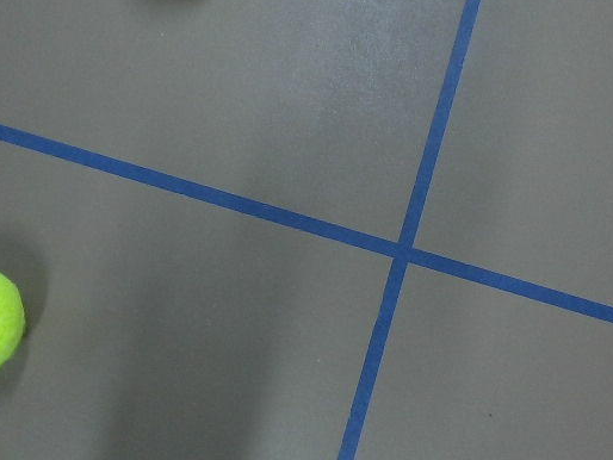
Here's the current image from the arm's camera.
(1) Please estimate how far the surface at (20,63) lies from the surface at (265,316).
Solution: 236 mm.
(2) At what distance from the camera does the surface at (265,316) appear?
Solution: 358 mm.
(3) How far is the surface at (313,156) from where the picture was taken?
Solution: 368 mm.
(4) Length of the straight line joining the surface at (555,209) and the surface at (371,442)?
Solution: 196 mm.
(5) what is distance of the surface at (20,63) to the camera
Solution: 369 mm.
